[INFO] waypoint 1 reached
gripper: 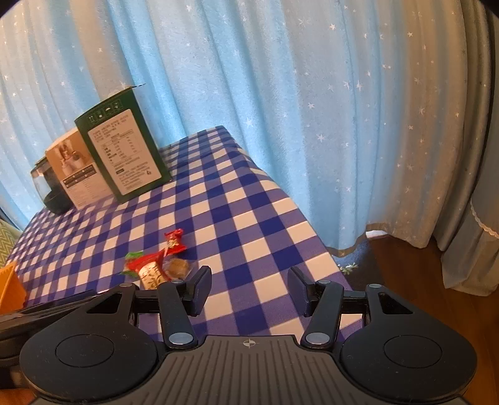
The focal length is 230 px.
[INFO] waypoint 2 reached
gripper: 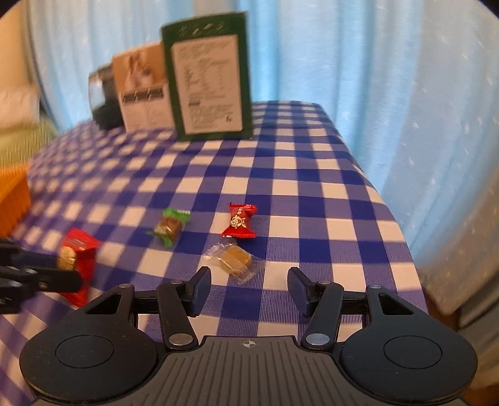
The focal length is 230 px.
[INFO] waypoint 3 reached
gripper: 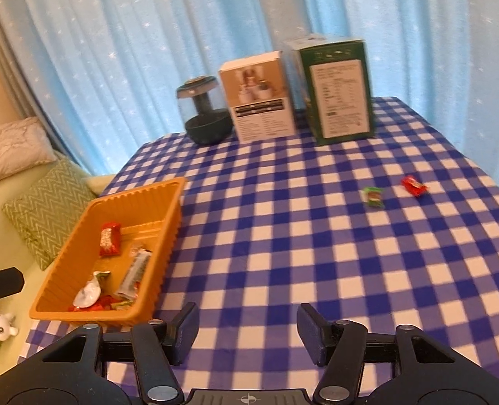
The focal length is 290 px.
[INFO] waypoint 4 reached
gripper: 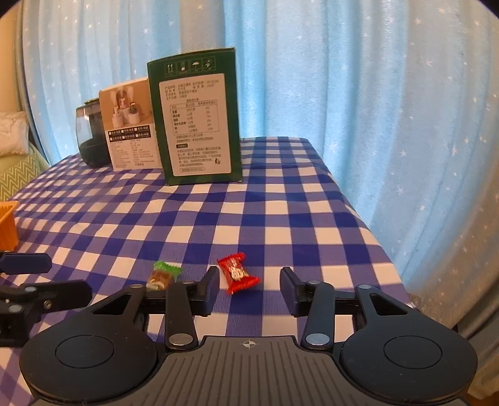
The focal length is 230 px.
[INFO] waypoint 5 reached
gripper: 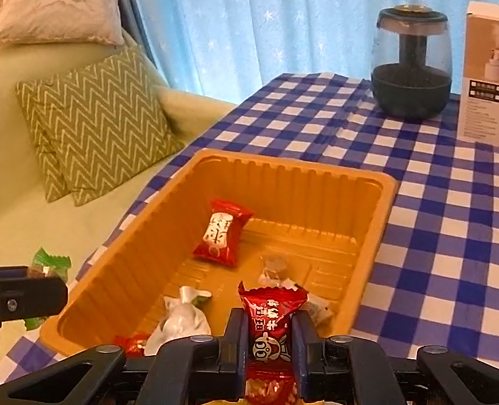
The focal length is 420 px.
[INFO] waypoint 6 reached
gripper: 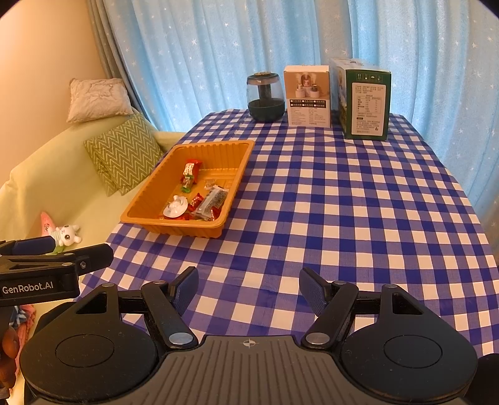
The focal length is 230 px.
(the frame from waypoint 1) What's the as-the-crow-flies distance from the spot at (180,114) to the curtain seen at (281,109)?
Best guess: 30.5cm.

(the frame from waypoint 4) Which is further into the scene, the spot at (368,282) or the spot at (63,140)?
The spot at (63,140) is deeper.

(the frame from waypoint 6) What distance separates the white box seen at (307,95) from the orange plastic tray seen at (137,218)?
I get 56.4cm.

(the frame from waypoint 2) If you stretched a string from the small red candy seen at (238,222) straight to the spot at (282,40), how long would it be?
Close to 51.5cm.

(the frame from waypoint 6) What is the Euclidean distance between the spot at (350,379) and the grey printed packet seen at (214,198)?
It's about 43.4cm.

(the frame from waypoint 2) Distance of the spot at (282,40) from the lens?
That's 45.4cm.

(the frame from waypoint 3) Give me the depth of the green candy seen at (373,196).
Roughly 40.3cm.

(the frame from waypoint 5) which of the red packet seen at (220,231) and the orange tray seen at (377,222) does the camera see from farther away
My answer is the red packet.

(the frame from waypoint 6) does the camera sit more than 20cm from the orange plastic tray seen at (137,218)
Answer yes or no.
Yes.

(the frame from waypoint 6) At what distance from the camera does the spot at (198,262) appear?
I'd estimate 38.2cm.

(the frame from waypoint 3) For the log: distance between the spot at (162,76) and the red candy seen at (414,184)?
About 92.9cm apart.

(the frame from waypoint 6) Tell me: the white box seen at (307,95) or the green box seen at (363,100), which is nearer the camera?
The green box is the nearer one.

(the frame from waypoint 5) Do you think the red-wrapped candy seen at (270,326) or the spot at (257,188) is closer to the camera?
the red-wrapped candy seen at (270,326)

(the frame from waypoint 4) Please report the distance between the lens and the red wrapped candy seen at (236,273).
Depth: 19.8cm.

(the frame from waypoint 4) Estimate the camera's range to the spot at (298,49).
Depth: 44.3cm.

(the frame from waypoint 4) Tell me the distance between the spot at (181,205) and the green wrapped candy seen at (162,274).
That's roughly 12.8cm.

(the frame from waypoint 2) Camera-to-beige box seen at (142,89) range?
Roughly 38.2cm.

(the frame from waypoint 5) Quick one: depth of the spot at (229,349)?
10.1cm.

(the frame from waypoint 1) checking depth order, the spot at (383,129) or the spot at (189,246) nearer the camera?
The nearer one is the spot at (189,246).

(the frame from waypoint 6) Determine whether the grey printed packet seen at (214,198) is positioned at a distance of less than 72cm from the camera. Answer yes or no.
Yes.

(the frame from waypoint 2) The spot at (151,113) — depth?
Somewhere near 41.6cm.

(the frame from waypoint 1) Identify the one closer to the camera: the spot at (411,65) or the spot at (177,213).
The spot at (177,213) sits closer.

